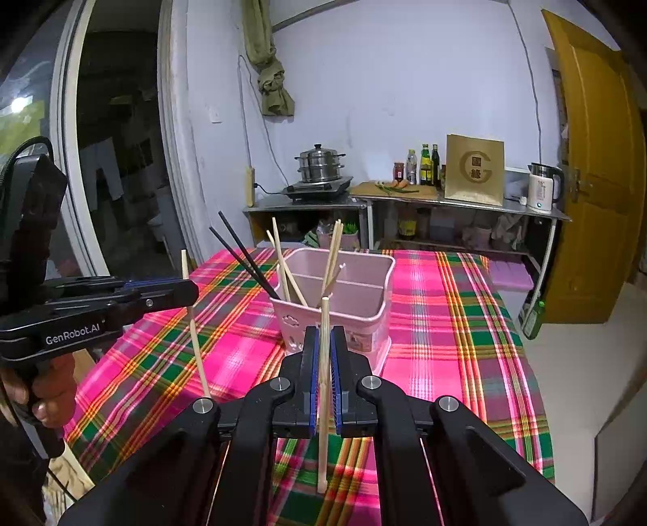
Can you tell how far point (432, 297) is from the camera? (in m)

0.45

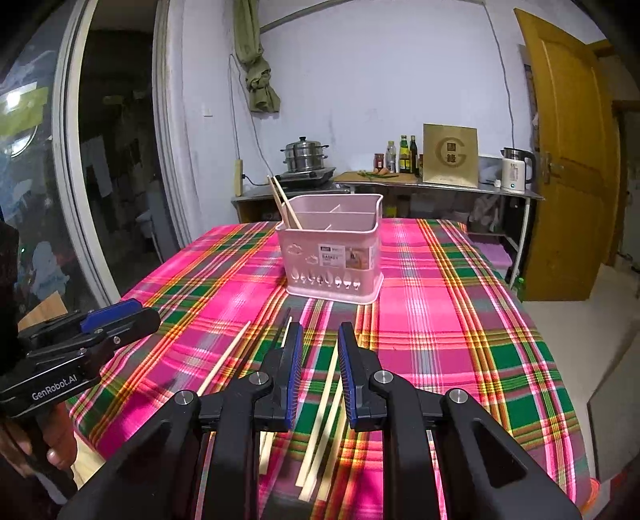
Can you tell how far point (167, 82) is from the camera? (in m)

0.85

